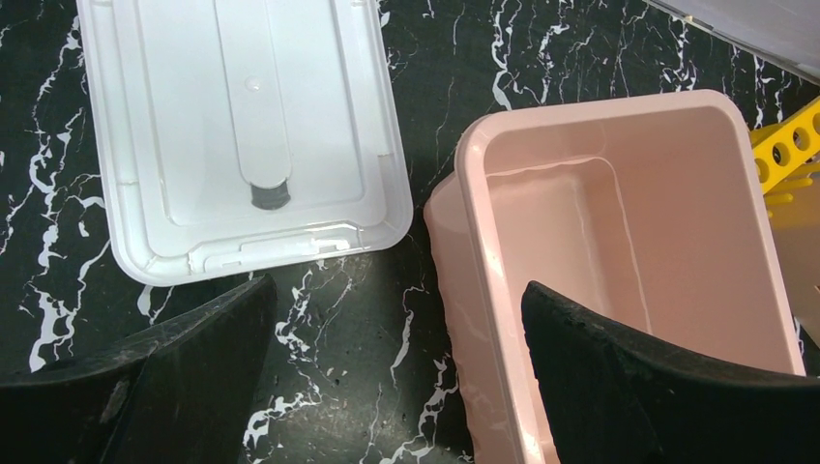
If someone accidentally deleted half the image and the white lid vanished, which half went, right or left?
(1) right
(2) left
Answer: (2)
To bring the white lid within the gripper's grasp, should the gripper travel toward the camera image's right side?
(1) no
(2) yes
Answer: (1)
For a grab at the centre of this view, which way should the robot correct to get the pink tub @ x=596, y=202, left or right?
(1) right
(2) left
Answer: (1)
